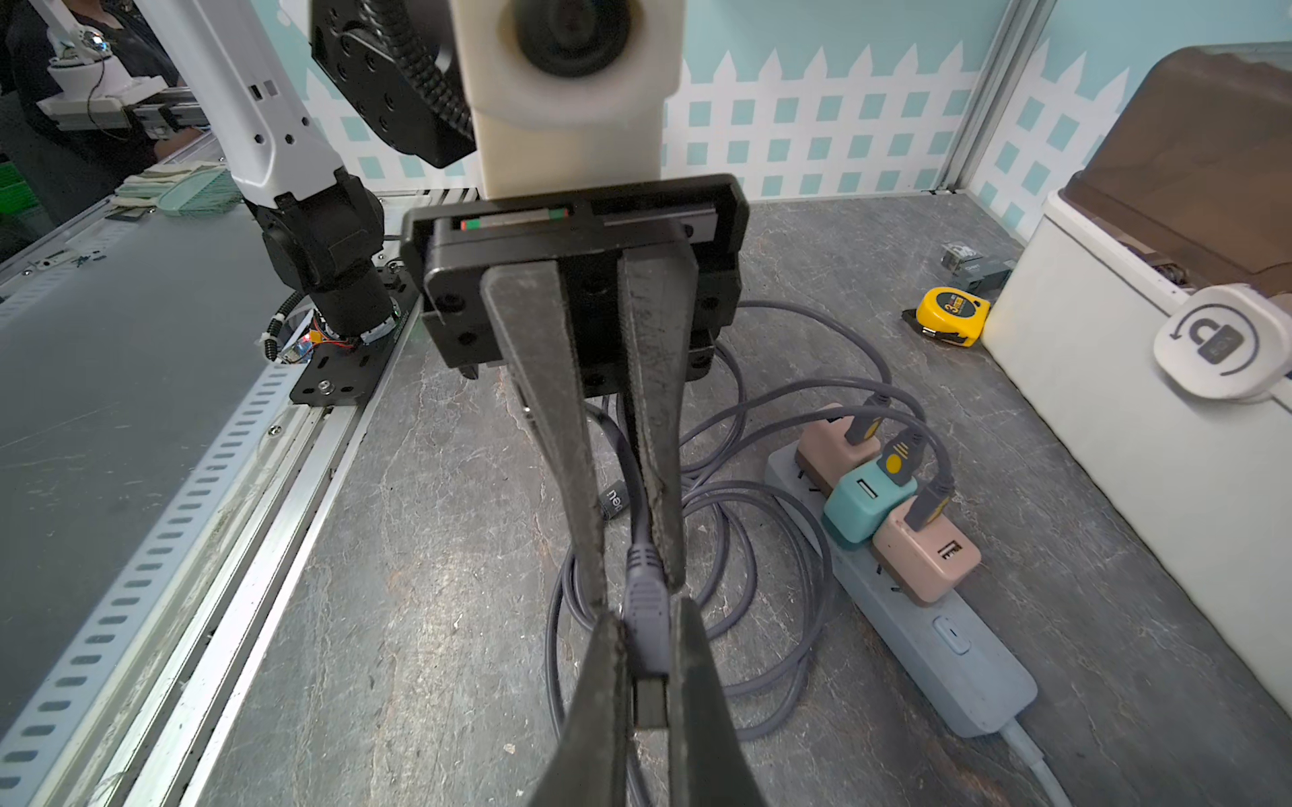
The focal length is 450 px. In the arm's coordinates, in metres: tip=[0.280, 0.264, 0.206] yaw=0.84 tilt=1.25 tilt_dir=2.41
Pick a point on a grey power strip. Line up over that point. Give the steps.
Grey power strip: pixel (966, 670)
Going straight down, the gripper lands at: (639, 781)
Error right in the image: about 0.171 m
Error up in the image: about 0.040 m
Image right, in the arm's axes = (cos(yaw), sin(yaw)) = (cos(0.84), sin(0.84)) = (0.667, 0.745)
Image up, in the arm's axes = (-sin(yaw), cos(yaw)) = (-0.745, 0.667)
Move = error right * image right + error up * image up = 0.171 * (0.667, 0.745) + 0.040 * (-0.745, 0.667) = (0.084, 0.154) m
Goal = tip + move = (0.280, 0.264) + (0.084, 0.154) = (0.364, 0.418) m
Length of the move = sqrt(0.084^2 + 0.154^2) = 0.175 m
Lined up to begin with (within 0.02 m)? 0.175 >= 0.02, so no
